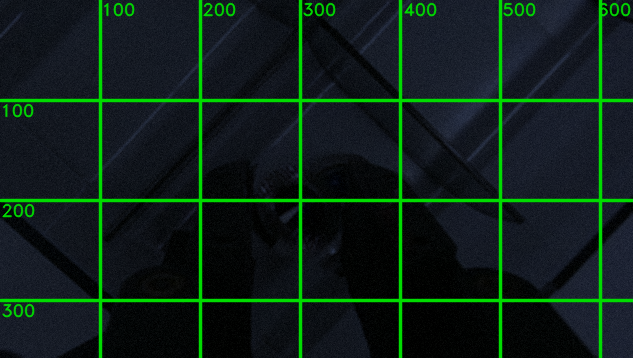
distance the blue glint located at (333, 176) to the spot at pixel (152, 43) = 54mm
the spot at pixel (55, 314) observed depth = 118mm
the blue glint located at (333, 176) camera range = 101mm
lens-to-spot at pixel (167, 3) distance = 116mm
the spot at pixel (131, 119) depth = 116mm
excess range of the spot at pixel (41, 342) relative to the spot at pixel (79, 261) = 40mm
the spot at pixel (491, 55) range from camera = 132mm
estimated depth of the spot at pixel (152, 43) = 116mm
